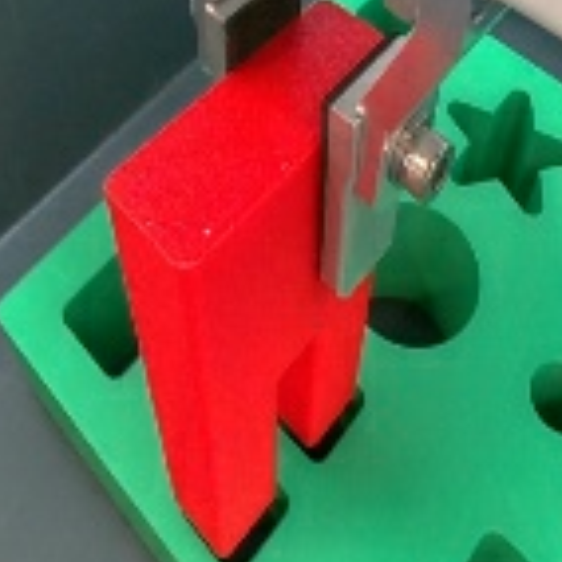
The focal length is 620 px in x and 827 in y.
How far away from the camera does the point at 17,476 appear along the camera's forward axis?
254mm

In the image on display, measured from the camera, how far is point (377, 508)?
0.648 ft

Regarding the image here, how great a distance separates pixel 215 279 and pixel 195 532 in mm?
99

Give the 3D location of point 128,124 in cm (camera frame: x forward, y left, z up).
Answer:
(35.2, 8.6, 6.6)

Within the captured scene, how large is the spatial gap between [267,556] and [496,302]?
112 mm

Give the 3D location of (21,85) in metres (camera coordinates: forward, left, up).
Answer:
(0.302, 0.126, 0.071)

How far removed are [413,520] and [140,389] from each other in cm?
9.9

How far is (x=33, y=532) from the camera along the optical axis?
244 mm

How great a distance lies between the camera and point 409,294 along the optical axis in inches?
11.37

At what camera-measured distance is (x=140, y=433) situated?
0.210m

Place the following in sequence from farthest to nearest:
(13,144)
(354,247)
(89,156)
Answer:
1. (89,156)
2. (13,144)
3. (354,247)

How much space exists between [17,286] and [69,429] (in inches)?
1.84

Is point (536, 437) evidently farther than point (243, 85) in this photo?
Yes

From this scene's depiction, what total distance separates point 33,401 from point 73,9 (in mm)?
147

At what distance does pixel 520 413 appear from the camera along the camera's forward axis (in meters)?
0.213

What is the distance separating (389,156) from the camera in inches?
4.52

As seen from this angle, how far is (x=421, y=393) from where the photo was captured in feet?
0.709

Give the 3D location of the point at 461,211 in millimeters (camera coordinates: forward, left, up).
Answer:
(254, -73, 21)

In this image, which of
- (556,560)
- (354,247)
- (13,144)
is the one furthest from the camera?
(13,144)

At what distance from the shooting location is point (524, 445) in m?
0.207

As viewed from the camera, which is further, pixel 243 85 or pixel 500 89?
pixel 500 89

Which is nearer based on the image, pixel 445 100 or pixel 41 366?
pixel 41 366

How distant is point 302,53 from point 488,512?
0.128m
